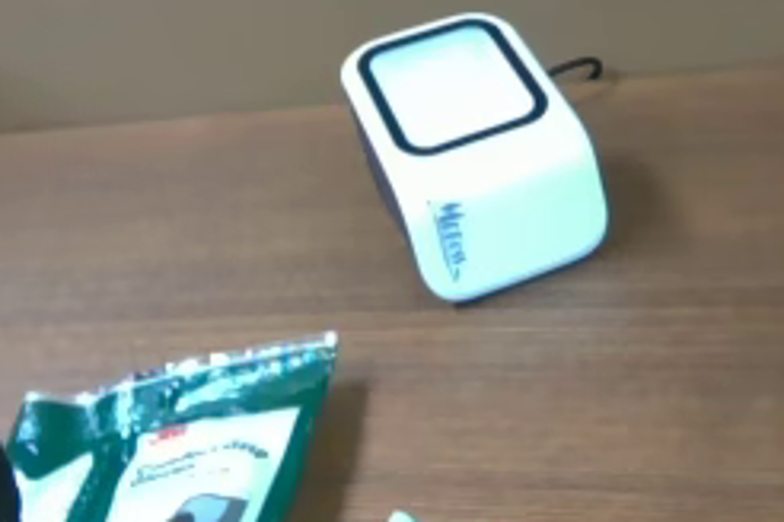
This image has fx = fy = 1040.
Q1. If something is placed just right of the white barcode scanner in the picture, is it on the side of the white barcode scanner that faces the long green packet seen at column 160, row 504?
A1. No.

Q2. Which side edge of the image does the long green packet seen at column 160, row 504 manage to be nearer to than the white barcode scanner, left or right?
A2. Left.

